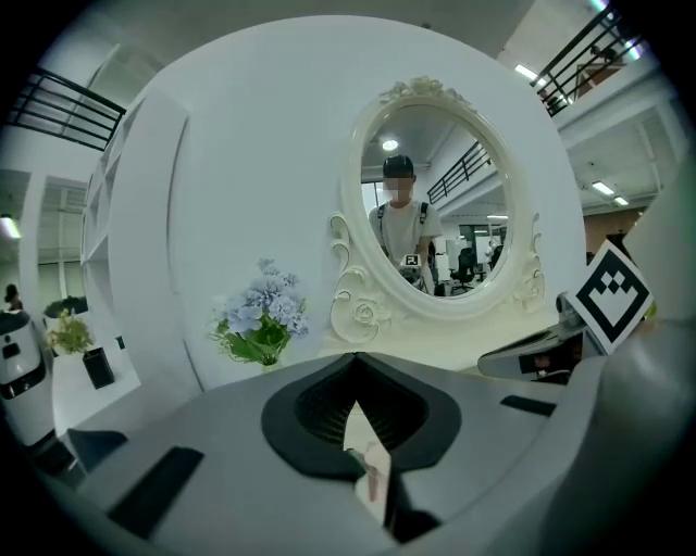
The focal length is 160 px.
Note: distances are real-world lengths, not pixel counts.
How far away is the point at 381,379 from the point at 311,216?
1.279 feet

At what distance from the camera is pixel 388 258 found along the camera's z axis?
1.284 ft

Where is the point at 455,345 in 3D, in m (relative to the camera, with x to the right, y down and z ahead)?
(0.251, 0.169, 0.335)

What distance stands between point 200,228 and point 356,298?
1.674ft

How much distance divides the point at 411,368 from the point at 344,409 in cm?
5.3

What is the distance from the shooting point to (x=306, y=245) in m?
0.403

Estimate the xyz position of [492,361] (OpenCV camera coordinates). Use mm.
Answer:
(162, 98, 139)

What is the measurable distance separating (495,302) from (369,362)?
449 mm

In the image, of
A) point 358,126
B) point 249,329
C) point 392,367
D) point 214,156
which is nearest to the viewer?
point 392,367

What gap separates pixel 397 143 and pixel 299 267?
0.425 metres

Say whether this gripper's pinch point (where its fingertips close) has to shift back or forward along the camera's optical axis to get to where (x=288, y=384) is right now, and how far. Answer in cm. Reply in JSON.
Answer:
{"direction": "back", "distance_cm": 4.3}

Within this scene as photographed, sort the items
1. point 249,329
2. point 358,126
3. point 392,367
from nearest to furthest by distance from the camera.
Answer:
point 392,367, point 249,329, point 358,126

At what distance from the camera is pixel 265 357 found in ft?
0.889

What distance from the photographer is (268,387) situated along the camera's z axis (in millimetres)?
65

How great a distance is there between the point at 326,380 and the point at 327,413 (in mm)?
22

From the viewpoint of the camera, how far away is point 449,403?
4.9 centimetres

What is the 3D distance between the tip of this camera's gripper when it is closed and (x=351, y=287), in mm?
269

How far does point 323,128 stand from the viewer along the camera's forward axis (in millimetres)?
362

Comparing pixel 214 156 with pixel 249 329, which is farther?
pixel 214 156

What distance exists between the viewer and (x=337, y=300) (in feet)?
1.232

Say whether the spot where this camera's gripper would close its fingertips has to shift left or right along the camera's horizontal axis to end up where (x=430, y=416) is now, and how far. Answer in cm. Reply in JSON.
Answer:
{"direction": "right", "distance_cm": 2.1}

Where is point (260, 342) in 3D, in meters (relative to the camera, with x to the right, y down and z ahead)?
(-0.140, 0.107, 0.230)

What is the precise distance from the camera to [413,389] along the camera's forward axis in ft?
0.201

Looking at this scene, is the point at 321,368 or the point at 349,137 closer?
the point at 321,368

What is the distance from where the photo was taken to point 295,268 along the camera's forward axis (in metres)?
0.413

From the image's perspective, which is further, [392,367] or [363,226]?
[363,226]

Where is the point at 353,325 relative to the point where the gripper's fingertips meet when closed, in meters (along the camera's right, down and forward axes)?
(0.003, 0.067, 0.273)
